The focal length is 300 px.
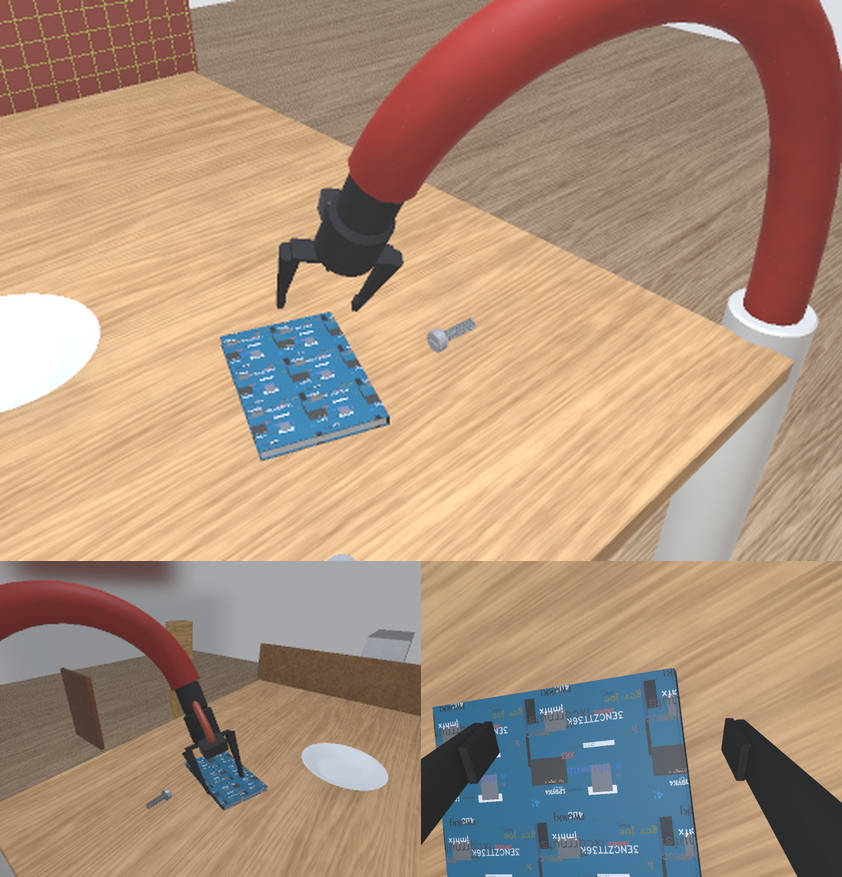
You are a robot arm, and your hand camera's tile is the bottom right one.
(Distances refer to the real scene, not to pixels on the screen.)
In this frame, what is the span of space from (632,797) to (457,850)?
3.50 inches

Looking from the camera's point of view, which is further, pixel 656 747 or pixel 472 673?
pixel 472 673

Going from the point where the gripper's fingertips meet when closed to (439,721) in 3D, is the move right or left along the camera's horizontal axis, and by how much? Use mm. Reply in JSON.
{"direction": "left", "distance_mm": 85}

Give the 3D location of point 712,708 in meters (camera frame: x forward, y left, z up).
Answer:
(0.125, -0.033, 0.004)

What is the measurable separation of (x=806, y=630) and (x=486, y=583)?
149 mm

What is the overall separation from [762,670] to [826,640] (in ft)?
0.082

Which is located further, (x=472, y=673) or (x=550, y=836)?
(x=472, y=673)

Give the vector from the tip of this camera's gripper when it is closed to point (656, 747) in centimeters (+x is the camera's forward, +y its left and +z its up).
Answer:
(2.5, -1.7, -0.6)

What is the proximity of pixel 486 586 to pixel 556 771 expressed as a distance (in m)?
0.101

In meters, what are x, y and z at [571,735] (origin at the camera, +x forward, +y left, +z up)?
(0.128, 0.026, -0.007)

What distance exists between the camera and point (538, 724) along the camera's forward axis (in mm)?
132

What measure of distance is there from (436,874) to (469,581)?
15.2 centimetres

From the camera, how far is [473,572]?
6.08 inches

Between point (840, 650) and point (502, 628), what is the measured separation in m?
0.148

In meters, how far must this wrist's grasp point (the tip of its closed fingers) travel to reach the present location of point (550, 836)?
0.064

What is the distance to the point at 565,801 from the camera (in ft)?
0.421

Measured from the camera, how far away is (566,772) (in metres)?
0.129

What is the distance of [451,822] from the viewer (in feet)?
0.466

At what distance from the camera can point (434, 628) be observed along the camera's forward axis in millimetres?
160

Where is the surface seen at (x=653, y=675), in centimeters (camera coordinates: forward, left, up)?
(12.0, -0.9, 1.7)

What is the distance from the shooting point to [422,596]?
0.162 m

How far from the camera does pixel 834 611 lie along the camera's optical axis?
4.53 inches

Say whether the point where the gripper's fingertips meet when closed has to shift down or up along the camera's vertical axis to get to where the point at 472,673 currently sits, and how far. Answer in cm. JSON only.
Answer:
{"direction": "up", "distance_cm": 2.8}

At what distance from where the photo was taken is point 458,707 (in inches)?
5.60
